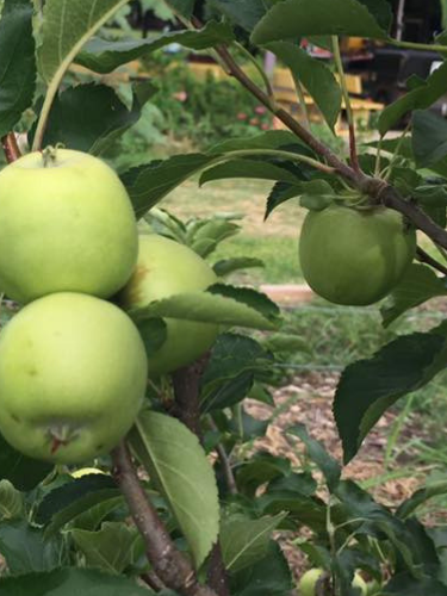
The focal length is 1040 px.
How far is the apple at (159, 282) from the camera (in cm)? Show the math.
Endpoints: (156, 234), (156, 375)
Real span ≈ 9.5 cm
Span in the image = 375 − 234 = 141 px
Distance = focal length × real span / span in the image = 1040 × 9.5 / 141 = 70.1 cm
